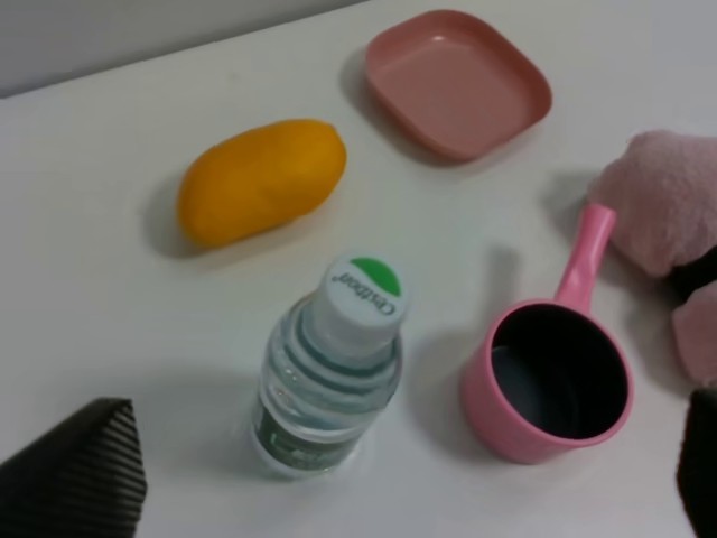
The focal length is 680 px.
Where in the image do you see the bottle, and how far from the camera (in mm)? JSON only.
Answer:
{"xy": [331, 370], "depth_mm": 264}

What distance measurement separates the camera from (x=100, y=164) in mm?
416

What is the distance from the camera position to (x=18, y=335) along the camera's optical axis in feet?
1.16

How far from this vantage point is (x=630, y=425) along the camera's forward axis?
15.38 inches

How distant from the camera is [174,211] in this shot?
40.9cm

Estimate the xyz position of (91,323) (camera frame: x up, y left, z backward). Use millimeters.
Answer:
(-31, 141, -365)

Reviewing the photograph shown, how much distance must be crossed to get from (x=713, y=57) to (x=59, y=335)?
54.5cm

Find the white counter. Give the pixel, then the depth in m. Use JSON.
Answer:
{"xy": [101, 336], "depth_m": 0.362}

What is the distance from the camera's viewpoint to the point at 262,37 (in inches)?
19.52

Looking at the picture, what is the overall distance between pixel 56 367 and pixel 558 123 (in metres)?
0.37

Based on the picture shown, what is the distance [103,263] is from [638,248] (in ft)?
1.05

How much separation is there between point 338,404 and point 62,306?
0.591 ft

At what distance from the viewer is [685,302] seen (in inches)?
16.57

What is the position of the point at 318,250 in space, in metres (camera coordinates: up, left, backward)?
(0.009, 0.023, -0.412)

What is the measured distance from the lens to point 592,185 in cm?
46.6

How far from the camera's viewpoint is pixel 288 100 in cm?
47.0

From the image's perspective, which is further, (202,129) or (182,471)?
(202,129)
